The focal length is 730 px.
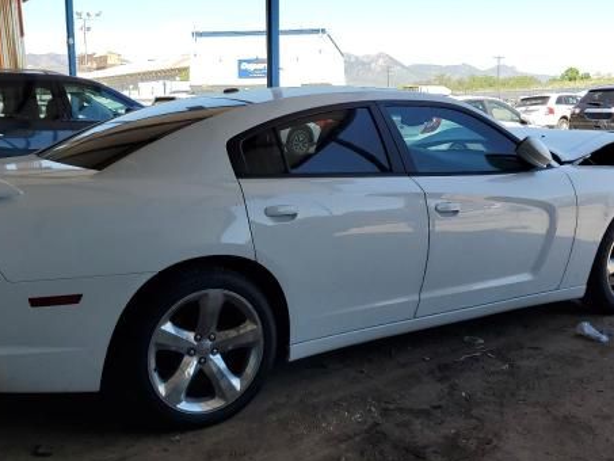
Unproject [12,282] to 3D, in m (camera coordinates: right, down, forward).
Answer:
(-1.08, 0.19, 2.61)

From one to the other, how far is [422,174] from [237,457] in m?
1.66

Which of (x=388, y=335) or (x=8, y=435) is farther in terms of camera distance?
(x=388, y=335)

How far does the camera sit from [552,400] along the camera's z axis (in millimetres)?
3475

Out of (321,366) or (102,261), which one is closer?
(102,261)

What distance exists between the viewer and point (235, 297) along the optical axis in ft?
10.1

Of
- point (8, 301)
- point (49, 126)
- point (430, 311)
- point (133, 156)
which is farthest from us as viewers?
point (49, 126)

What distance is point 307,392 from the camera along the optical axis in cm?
353

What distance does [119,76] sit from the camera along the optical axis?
54624 mm

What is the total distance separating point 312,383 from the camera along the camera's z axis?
12.0ft

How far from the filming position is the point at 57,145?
3.99 m

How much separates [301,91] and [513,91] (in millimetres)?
41249

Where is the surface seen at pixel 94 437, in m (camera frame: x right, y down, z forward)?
(-0.90, 0.88, 3.02)

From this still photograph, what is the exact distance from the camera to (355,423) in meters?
3.21

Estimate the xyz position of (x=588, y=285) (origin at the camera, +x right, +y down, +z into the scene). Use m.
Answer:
(1.76, 0.34, 4.63)

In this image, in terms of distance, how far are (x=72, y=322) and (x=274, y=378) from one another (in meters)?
1.29

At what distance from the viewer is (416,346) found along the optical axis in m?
4.17

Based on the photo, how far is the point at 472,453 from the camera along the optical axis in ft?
9.70

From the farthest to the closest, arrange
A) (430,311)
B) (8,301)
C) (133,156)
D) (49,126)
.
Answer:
1. (49,126)
2. (430,311)
3. (133,156)
4. (8,301)

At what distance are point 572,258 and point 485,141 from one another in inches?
35.3

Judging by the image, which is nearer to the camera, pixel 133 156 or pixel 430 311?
pixel 133 156

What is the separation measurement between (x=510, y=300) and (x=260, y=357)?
1.61 m

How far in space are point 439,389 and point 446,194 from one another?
96cm
